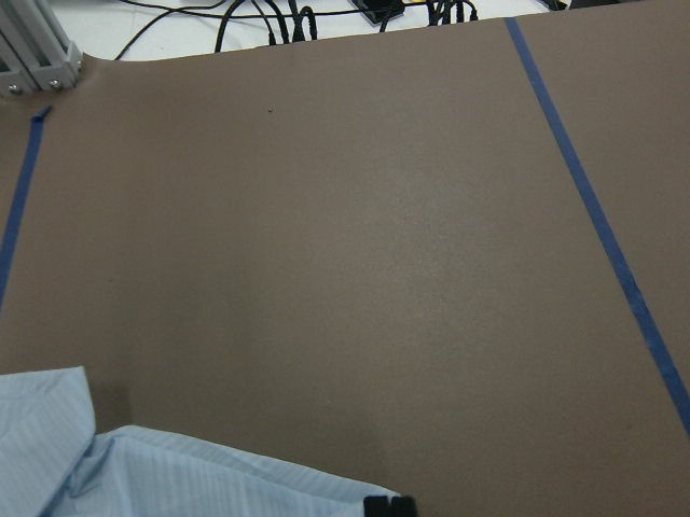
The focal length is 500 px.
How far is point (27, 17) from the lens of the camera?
356 mm

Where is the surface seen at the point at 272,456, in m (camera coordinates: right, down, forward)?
(-0.040, 0.107, 0.267)

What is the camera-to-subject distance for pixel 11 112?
0.404 metres

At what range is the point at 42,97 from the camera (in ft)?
1.340

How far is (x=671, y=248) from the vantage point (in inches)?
12.62

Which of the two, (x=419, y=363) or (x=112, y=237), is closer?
(x=419, y=363)

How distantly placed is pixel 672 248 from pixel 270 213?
0.265 metres

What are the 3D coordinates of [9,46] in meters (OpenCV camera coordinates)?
(-0.253, -0.158, 0.372)

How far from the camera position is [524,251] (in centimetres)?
32.4

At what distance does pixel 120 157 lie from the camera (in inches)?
14.86

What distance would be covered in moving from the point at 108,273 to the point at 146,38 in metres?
0.412

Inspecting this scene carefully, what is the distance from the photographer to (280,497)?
0.254 m

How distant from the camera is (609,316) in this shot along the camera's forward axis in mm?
299

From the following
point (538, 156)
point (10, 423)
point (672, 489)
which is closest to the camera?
point (672, 489)

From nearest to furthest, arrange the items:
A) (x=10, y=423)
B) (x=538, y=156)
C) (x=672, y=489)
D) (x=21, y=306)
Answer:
1. (x=672, y=489)
2. (x=10, y=423)
3. (x=21, y=306)
4. (x=538, y=156)

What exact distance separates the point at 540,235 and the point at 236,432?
0.226 metres

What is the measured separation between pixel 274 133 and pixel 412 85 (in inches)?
4.69

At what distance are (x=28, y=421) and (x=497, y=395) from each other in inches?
10.32

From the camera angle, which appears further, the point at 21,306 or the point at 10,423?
the point at 21,306

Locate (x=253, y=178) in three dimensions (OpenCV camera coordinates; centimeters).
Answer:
(-6.7, -5.7, 36.3)

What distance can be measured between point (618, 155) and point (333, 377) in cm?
26.0

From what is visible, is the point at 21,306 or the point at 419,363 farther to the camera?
the point at 21,306

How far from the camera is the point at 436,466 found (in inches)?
10.26
